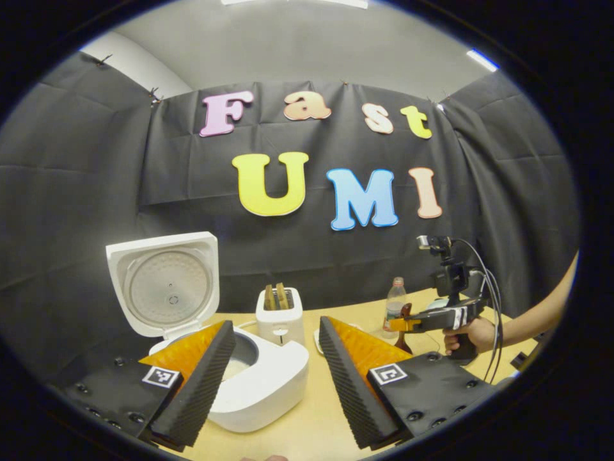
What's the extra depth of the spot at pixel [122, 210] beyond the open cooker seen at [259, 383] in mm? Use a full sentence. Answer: Seen from the camera, the spot at pixel [122, 210] lies further off than the open cooker seen at [259, 383] by about 427 mm.
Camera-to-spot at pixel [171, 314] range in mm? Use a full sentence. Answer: The spot at pixel [171, 314] is at a depth of 363 mm.
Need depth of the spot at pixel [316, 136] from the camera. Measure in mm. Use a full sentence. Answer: Seen from the camera, the spot at pixel [316, 136] lies at a depth of 935 mm.
